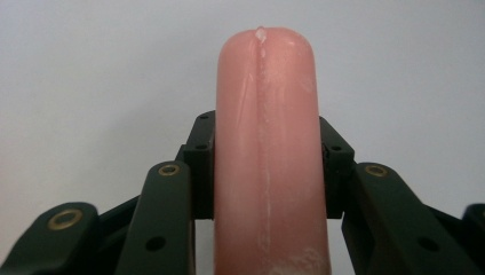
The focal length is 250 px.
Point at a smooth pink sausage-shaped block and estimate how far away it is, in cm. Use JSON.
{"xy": [270, 217], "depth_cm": 6.8}
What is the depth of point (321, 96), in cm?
17.2
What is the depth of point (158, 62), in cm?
17.1
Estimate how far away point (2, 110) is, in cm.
15.2
